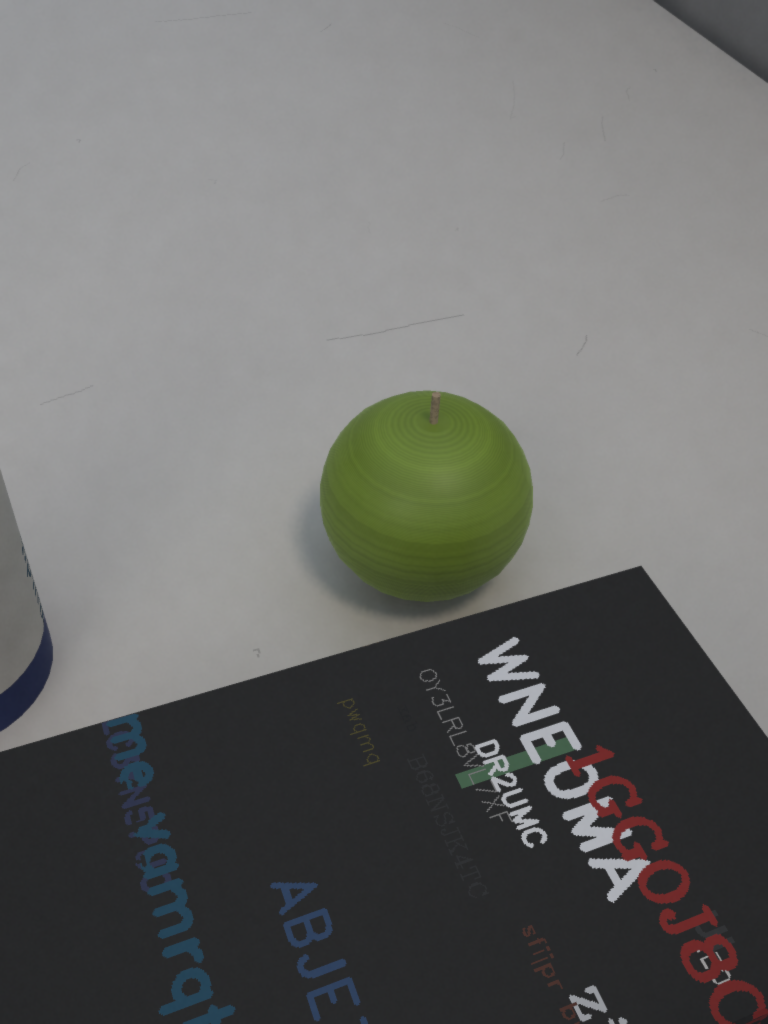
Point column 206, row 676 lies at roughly 31.2 centimetres from the camera.
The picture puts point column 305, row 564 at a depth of 34.5 centimetres.
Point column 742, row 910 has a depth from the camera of 20.4 centimetres.
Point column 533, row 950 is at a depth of 19.7 centimetres.
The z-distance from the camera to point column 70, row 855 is 20.6 centimetres.
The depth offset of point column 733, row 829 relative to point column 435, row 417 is -8.6 centimetres.
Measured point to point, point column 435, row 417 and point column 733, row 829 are 13.9 centimetres apart.
